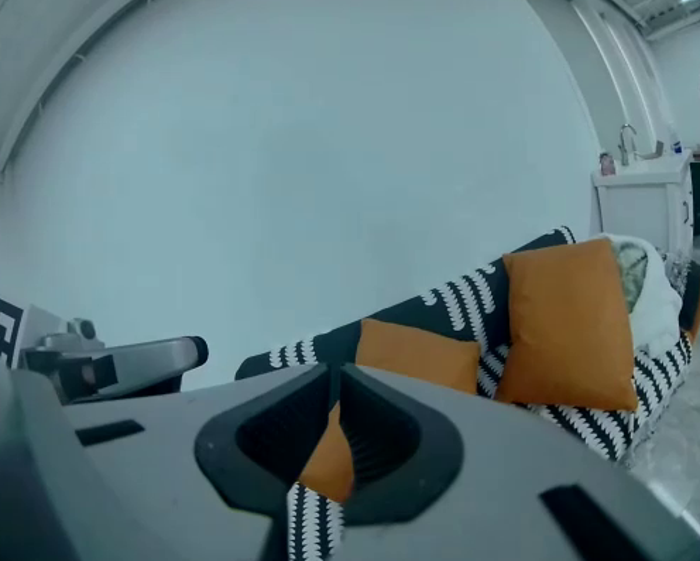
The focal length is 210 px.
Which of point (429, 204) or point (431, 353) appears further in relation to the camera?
point (429, 204)

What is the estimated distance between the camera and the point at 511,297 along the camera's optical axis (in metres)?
0.625

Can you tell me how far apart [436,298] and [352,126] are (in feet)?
2.163

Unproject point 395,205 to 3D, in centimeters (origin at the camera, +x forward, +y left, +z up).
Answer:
(68.9, -15.7, 25.1)

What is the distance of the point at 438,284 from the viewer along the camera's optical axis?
76.5cm

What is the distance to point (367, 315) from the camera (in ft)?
2.532

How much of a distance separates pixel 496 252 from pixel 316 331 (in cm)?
75.4

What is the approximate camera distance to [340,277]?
733 millimetres

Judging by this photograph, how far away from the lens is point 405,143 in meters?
0.639

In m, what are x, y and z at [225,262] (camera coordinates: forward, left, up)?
(0.693, 0.446, 0.060)

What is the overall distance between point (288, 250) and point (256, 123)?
466mm

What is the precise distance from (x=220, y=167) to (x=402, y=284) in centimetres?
77.1

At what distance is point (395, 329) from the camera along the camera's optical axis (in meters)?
0.636

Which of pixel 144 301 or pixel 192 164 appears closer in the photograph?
pixel 192 164

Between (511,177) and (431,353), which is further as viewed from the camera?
(511,177)

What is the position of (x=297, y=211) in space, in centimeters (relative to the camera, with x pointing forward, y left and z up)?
(67.1, 17.5, 22.8)

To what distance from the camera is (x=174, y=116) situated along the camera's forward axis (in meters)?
0.541

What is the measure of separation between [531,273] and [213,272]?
1082 mm

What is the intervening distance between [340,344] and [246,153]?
737mm

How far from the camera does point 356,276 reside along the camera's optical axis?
0.736 meters

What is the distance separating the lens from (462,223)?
28.27 inches
